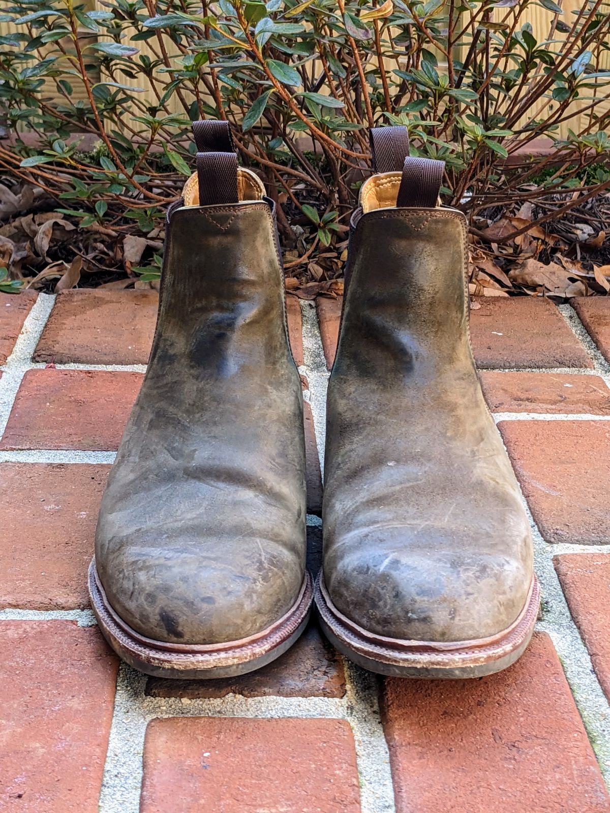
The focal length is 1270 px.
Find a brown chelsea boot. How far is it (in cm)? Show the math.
Pixel: (211, 450)
Edge pixels: (194, 674), (227, 125)
Size in pixels = sqrt((227 - 194)**2 + (674 - 125)**2) = 550 px
True size ~ 27.0 cm
Distance from the camera = focal length * true size / size in pixels = 1270 * 27.0 / 550 = 62.3 cm
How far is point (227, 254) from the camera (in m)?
0.634
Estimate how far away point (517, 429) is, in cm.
77.2
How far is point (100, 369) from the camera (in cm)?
84.2
